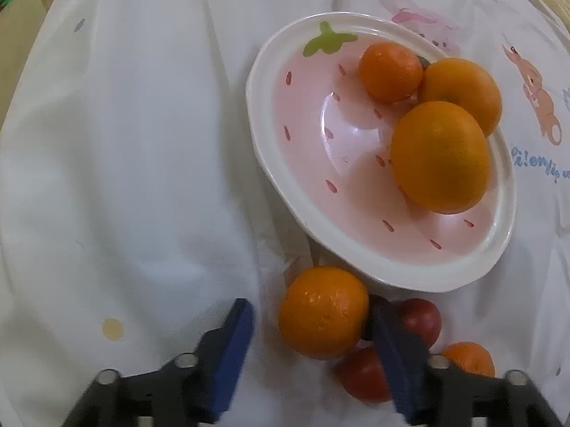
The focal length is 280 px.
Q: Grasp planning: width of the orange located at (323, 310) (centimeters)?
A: 3.5 cm.
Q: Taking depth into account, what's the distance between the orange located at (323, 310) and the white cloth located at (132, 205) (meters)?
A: 0.094 m.
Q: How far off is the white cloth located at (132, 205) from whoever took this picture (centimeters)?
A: 10.6 cm.
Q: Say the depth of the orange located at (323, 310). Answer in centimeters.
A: 10.9 cm.
